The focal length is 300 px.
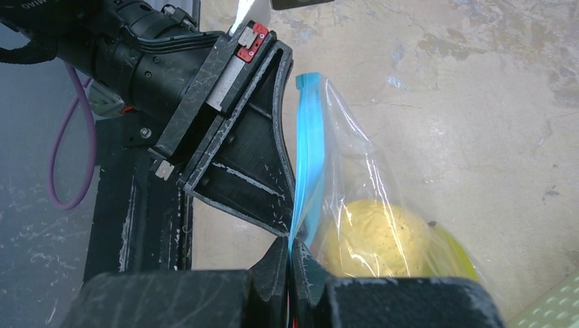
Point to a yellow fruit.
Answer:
(376,236)

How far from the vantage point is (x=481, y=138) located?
31.0cm

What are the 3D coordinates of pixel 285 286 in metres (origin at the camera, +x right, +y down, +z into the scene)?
(-0.002, 0.033, 0.081)

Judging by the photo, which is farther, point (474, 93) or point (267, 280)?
point (474, 93)

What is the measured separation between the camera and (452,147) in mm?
312

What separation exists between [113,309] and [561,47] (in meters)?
0.458

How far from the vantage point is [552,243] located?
26.9 centimetres

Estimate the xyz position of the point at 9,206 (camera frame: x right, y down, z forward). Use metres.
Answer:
(-0.364, 0.050, 0.374)

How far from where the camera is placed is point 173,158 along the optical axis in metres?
0.155

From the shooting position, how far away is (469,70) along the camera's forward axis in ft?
1.104

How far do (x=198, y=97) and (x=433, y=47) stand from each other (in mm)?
315

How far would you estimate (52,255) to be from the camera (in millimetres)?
342

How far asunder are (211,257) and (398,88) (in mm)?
284

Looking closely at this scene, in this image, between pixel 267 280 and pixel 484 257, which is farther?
pixel 484 257

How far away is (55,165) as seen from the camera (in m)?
0.383

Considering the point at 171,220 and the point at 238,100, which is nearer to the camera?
the point at 238,100

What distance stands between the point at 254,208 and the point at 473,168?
0.242m

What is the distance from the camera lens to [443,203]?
0.296 metres
